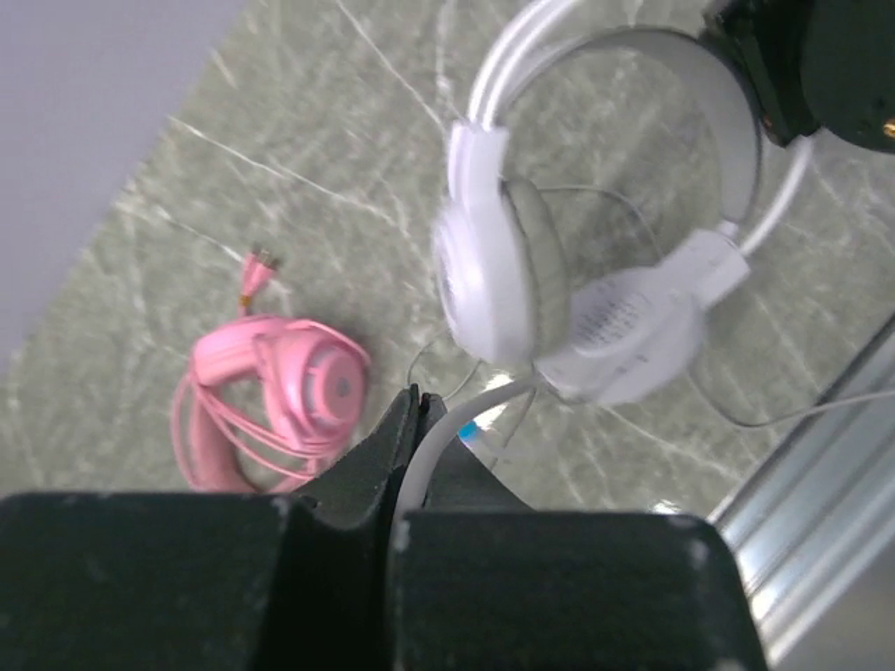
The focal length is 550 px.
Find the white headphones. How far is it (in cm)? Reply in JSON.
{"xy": [610, 341], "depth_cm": 32.0}
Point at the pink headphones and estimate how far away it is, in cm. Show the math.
Position in the image: (309, 366)
Opposite edges: (193, 347), (347, 442)
Apparent size = sqrt((347 - 193)**2 + (442 - 347)**2) = 181 px
True size ~ 15.7 cm
Distance = focal length * true size / apparent size = 550 * 15.7 / 181 = 47.7 cm
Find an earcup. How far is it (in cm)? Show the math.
Position in the image: (548, 271)
Opposite edges: (526, 180), (557, 346)
Apparent size = sqrt((557 - 526)**2 + (346 - 180)**2) = 169 px
True size ~ 8.6 cm
Distance = focal length * true size / apparent size = 550 * 8.6 / 169 = 28.0 cm
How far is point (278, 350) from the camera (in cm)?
46.0
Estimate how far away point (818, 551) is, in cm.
41.7
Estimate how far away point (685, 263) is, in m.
0.33
